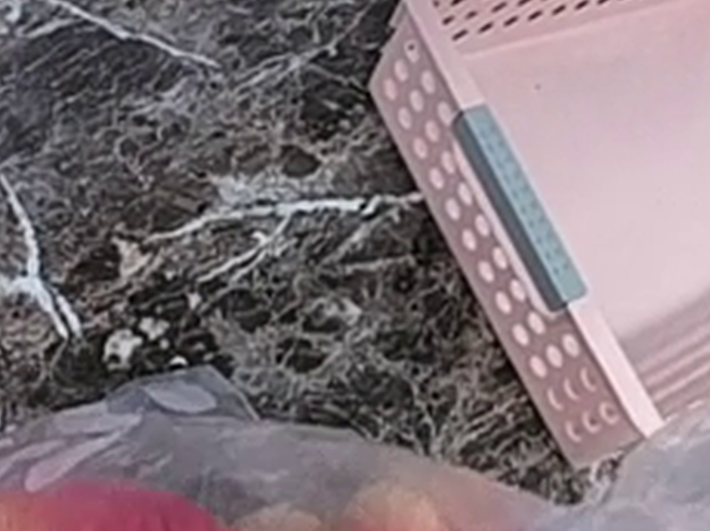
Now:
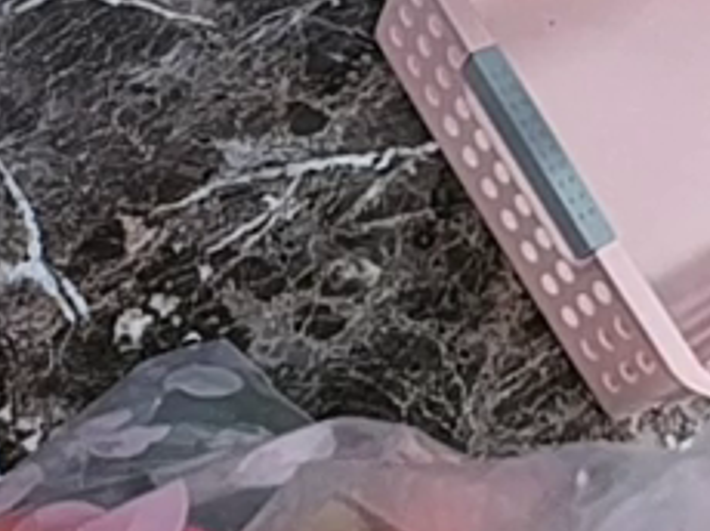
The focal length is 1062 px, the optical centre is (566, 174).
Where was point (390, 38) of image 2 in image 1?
[384, 91]
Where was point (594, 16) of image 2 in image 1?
[577, 83]
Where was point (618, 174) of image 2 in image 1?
[592, 234]
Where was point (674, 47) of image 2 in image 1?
[652, 117]
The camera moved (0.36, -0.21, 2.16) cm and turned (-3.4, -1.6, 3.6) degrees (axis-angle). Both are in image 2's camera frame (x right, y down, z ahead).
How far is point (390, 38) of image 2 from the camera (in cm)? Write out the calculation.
Same point in image 1: (384, 91)
Lens distortion: small
With the camera's turn undone = (384, 91) rotated by (3.4, 1.6, -3.6) degrees = (407, 38)
Shift in x = 407 - 390 = 17 px
Pixels from centre = 407 - 566 = -159 px
Depth = (focal length * move right - pixels from centre * move ahead) / shift = (1062 * 0.36 - (-159) * 2.16) / 17 = (382.32 - (-343.44)) / 17 = 725.76 / 17 = 42.7 cm
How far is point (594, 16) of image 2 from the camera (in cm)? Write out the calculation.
Same point in image 1: (577, 83)
Lens distortion: small
With the camera's turn undone = (577, 83) rotated by (3.4, 1.6, -3.6) degrees = (599, 18)
Shift in x = 599 - 594 = 5 px, too small to triangulate
Depth ~ 50.0 cm
